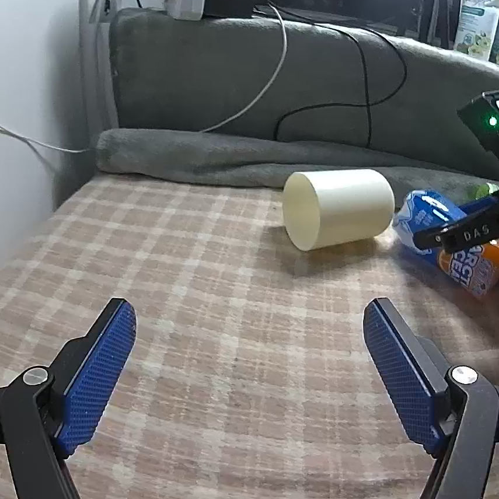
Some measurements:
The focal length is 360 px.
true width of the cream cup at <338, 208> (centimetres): 6.9
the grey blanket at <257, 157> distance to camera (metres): 0.437
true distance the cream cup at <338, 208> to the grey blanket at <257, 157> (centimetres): 15.4
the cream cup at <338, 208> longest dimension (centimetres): 11.5
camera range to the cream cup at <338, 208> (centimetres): 31.5
